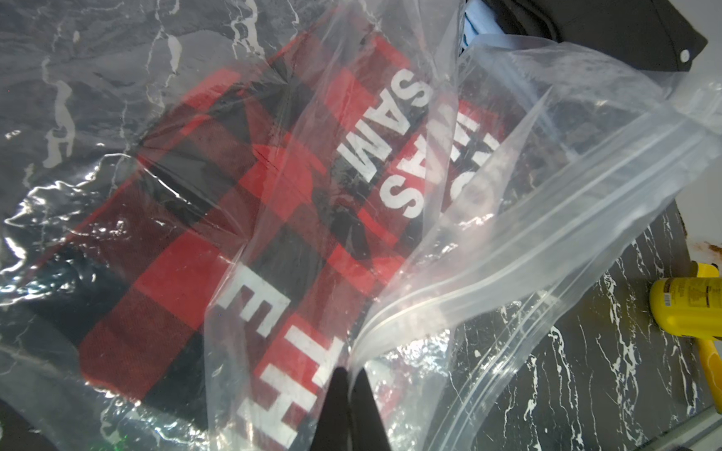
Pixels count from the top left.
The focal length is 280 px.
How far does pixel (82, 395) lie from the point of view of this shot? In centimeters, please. roughly 14.5 centimeters
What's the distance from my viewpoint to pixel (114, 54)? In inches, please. roughly 7.0 inches
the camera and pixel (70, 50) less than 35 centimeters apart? yes
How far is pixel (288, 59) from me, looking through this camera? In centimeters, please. roughly 23.0 centimeters
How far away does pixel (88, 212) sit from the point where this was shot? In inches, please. roughly 6.2 inches
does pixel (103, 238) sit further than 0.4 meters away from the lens no
